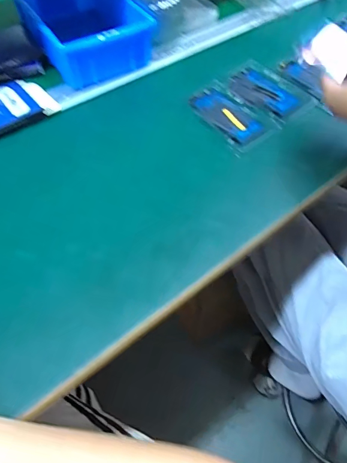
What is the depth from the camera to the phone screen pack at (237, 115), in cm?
49.2
